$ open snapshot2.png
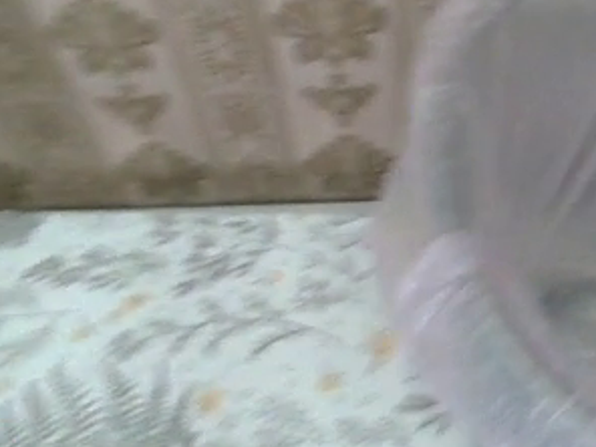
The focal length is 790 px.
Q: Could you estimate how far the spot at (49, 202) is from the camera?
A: The camera is separated from the spot at (49, 202) by 25.4 in.
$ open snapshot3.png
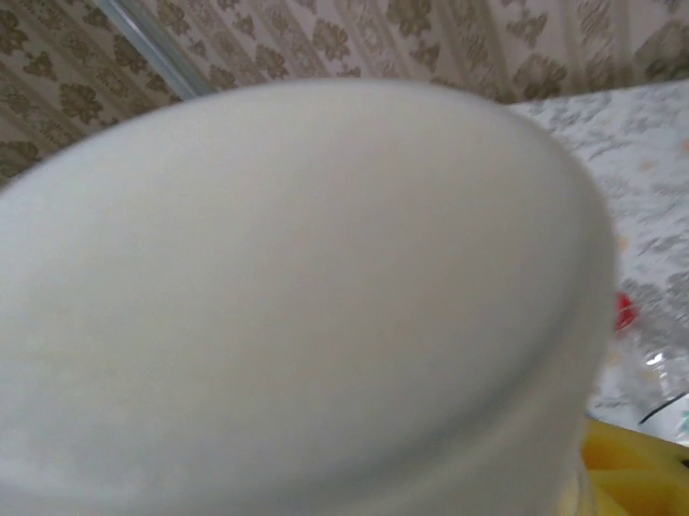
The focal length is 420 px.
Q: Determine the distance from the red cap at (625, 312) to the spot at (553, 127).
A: The distance from the red cap at (625, 312) to the spot at (553, 127) is 11.5 in.
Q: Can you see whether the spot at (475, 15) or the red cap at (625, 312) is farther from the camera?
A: In this photo, of the spot at (475, 15) and the red cap at (625, 312), the more distant one is the spot at (475, 15).
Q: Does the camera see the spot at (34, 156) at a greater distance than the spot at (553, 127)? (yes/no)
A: Yes
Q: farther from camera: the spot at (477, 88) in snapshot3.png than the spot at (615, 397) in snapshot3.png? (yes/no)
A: Yes
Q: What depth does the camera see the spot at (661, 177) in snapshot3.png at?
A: The camera's distance to the spot at (661, 177) in snapshot3.png comes out to 16.2 in.
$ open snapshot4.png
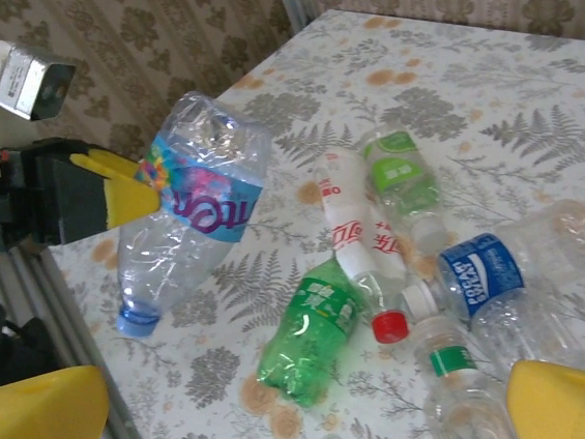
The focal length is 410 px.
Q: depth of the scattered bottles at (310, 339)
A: The camera's distance to the scattered bottles at (310, 339) comes out to 13.5 in.
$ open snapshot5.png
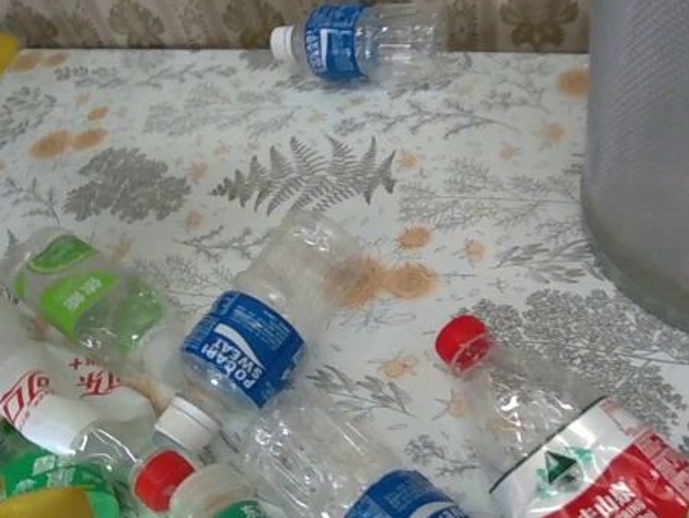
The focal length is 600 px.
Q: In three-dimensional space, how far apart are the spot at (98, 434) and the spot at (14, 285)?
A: The spot at (14, 285) lies at a distance from the spot at (98, 434) of about 6.0 in.
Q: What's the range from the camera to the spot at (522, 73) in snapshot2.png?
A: In camera coordinates, the spot at (522, 73) in snapshot2.png has a depth of 12.1 in.
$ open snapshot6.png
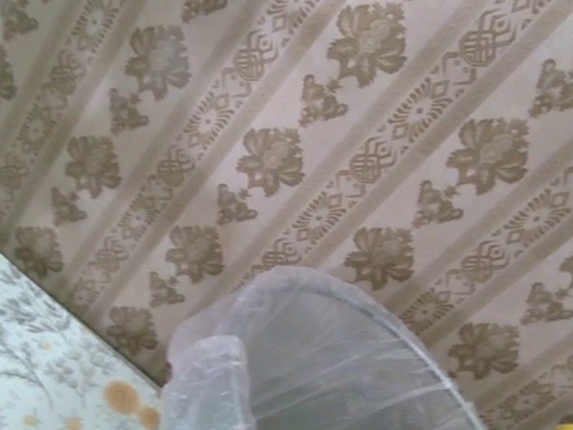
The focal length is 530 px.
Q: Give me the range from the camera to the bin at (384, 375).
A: Relative to the camera, the bin at (384, 375) sits at a depth of 17.7 in.
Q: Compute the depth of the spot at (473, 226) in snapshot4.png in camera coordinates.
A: By my estimate, the spot at (473, 226) in snapshot4.png is 16.0 in from the camera.
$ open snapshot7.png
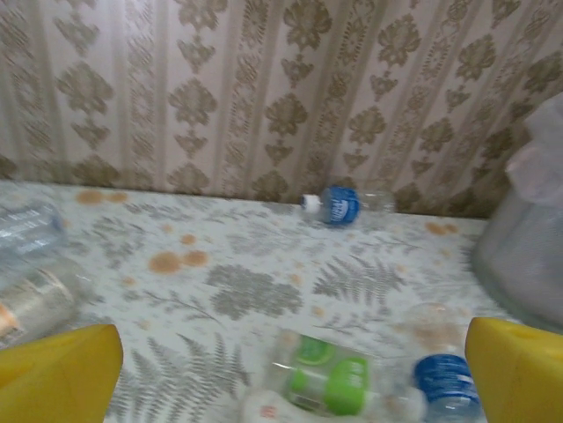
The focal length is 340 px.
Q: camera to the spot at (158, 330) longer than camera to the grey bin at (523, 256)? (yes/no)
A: No
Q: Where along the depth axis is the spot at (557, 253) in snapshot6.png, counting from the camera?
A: In camera coordinates, the spot at (557, 253) in snapshot6.png has a depth of 18.6 in.
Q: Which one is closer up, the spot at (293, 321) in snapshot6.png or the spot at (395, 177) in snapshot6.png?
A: When the spot at (293, 321) in snapshot6.png and the spot at (395, 177) in snapshot6.png are compared by distance to the camera, the closer is the spot at (293, 321) in snapshot6.png.
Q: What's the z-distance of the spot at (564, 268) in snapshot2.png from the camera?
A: The distance from the camera to the spot at (564, 268) in snapshot2.png is 18.8 in.
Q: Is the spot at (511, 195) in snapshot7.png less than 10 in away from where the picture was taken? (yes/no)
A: No
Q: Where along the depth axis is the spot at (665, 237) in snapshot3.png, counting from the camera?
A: The camera is separated from the spot at (665, 237) in snapshot3.png by 14.8 in.
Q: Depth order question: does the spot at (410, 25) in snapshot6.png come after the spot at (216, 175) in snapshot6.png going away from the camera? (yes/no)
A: No
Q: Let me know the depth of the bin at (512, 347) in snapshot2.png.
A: In camera coordinates, the bin at (512, 347) in snapshot2.png has a depth of 8.2 in.
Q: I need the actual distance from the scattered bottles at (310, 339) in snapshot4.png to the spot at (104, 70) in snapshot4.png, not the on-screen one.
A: Taking depth into account, the scattered bottles at (310, 339) in snapshot4.png and the spot at (104, 70) in snapshot4.png are 23.8 in apart.
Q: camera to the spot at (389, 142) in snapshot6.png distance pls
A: Measured from the camera, the spot at (389, 142) in snapshot6.png is 18.9 in away.
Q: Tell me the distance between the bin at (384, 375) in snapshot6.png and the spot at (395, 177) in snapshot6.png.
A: Measured point to point, the bin at (384, 375) in snapshot6.png and the spot at (395, 177) in snapshot6.png are 7.0 in apart.
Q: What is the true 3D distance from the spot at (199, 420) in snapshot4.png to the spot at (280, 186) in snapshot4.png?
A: Taking depth into account, the spot at (199, 420) in snapshot4.png and the spot at (280, 186) in snapshot4.png are 11.9 in apart.
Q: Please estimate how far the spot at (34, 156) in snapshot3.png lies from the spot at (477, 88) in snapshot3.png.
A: The distance from the spot at (34, 156) in snapshot3.png to the spot at (477, 88) in snapshot3.png is 27.8 in.
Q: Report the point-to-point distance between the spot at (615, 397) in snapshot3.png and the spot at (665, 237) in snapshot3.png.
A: The spot at (615, 397) in snapshot3.png and the spot at (665, 237) in snapshot3.png sit about 6.3 in from each other.
